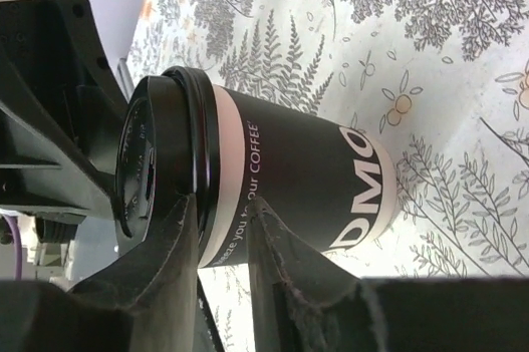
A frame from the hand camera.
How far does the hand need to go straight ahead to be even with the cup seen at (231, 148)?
1.6 cm.

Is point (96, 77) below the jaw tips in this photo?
No.

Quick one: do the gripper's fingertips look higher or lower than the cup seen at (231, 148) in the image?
Lower.

